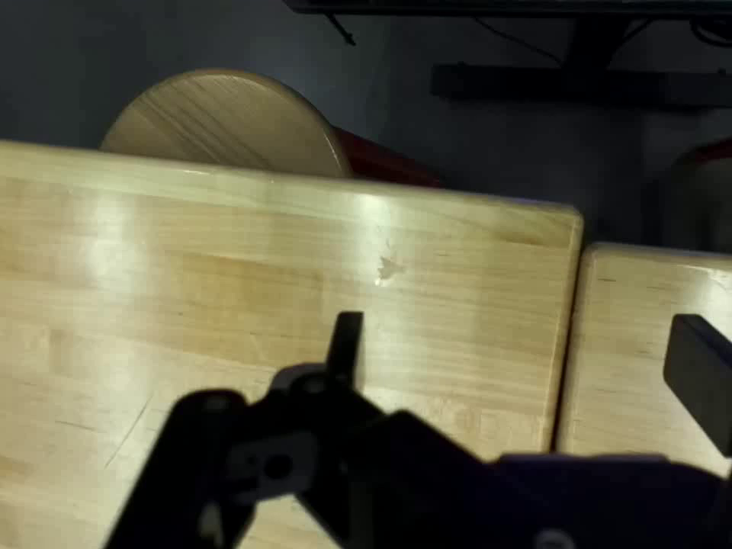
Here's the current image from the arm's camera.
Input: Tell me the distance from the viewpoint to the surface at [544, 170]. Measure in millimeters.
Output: That's 1124 millimetres.
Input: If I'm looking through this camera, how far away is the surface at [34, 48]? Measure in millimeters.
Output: 1473 millimetres, roughly.
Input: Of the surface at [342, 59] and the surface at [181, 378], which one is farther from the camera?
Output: It's the surface at [342, 59].
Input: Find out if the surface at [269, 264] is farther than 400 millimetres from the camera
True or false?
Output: False
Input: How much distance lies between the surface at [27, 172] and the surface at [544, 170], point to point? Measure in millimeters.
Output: Straight line: 980 millimetres.
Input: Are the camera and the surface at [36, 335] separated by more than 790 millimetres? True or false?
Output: False
